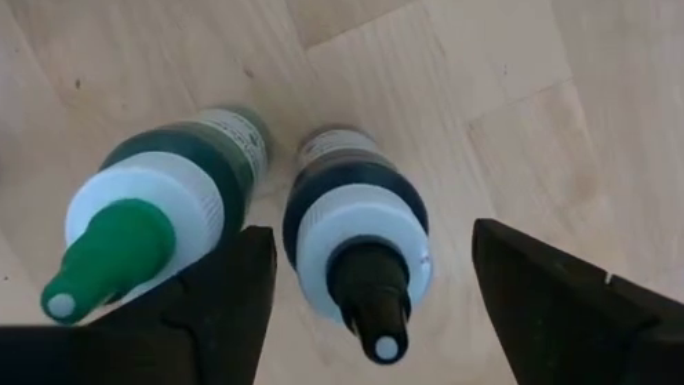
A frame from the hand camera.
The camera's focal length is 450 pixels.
Holding the green-tipped bottle at pixel x=151, y=233 still, which way must the gripper be shifted, right or left as the camera sees it, to end up at the green-tipped bottle at pixel x=151, y=233?
a: right
b: left
Answer: b
Would the green-tipped bottle at pixel x=151, y=233 get closer to the centre if the camera's view shifted right?
a: yes
b: no
Answer: b
